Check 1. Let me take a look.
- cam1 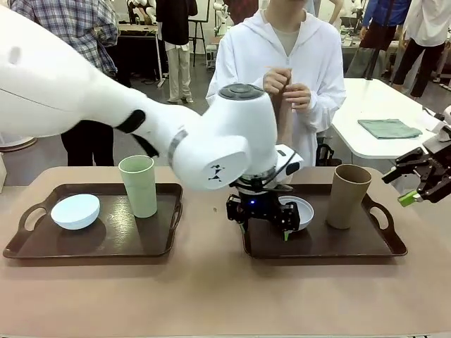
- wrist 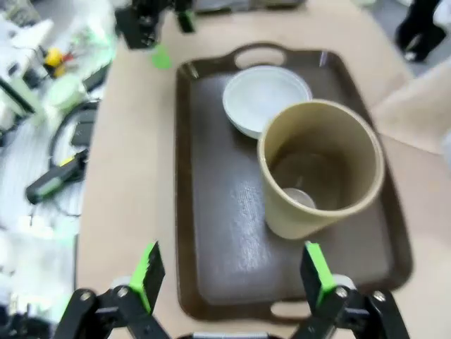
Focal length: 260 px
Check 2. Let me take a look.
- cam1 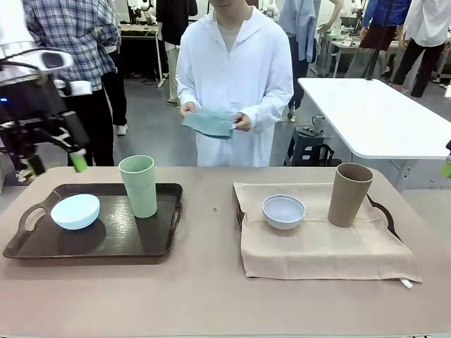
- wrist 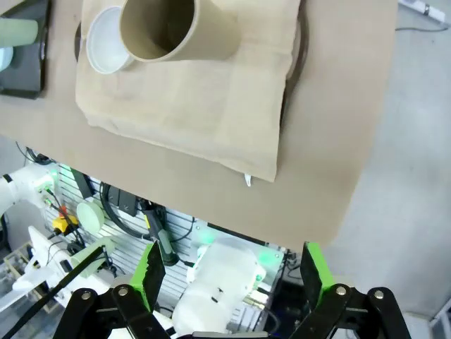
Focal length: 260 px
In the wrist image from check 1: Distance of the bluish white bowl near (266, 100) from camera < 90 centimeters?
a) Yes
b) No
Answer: a
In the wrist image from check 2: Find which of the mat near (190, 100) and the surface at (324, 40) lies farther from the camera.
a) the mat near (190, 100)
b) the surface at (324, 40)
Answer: a
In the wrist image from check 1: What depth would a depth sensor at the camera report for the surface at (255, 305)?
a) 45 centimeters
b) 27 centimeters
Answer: b
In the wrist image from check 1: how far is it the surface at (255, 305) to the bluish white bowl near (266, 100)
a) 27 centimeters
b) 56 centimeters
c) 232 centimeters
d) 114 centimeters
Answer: a
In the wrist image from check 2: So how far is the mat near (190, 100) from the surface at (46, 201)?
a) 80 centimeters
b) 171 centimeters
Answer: a
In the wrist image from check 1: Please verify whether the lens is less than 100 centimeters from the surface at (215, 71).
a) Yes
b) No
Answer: a
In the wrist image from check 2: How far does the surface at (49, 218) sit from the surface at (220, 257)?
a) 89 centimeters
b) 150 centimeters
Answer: a
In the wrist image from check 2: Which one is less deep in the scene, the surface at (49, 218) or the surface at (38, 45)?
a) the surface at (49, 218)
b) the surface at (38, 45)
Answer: b
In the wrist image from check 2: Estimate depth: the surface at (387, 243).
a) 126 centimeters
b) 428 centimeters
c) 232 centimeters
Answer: a
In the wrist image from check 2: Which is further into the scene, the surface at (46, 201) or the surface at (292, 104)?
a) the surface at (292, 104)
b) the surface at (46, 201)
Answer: b
